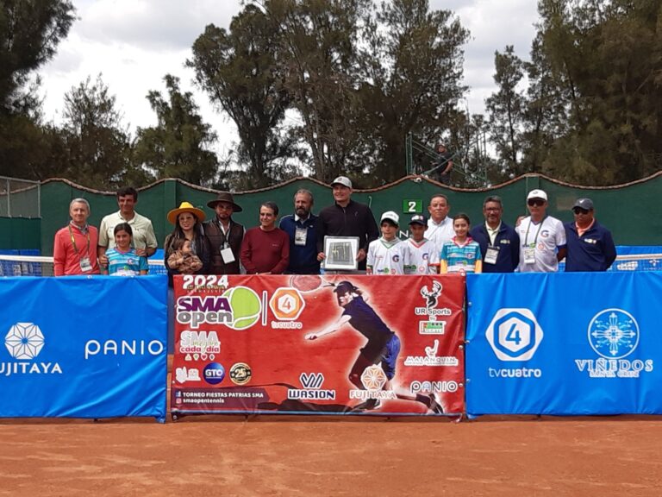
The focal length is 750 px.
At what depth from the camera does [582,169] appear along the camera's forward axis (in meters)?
39.1

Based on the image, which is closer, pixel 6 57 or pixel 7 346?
pixel 7 346

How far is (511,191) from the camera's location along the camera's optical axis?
704 inches

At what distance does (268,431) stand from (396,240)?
2.52m

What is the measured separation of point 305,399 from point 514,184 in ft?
40.2

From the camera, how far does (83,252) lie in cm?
781

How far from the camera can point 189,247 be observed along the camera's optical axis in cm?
760

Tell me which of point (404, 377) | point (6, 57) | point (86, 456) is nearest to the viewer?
point (86, 456)

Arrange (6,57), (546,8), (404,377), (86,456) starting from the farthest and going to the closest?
(546,8) > (6,57) > (404,377) > (86,456)

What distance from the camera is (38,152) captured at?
36.6 metres

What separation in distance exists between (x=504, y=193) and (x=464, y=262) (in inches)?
429

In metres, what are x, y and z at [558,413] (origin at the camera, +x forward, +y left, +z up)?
(6.84, -2.07, -1.50)

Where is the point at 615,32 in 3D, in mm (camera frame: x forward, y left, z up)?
(38906, -14729, 11198)

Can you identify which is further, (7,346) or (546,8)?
(546,8)

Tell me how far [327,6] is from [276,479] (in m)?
45.8

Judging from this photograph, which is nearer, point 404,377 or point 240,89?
point 404,377

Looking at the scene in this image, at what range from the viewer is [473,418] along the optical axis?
6934 millimetres

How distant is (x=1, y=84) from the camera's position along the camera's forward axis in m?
35.2

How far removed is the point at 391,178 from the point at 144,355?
40624mm

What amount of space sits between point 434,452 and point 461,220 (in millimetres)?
2540

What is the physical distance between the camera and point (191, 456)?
18.8 ft

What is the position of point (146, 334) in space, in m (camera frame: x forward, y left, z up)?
(7.00, 1.72, -0.80)

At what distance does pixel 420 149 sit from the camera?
44.1 metres
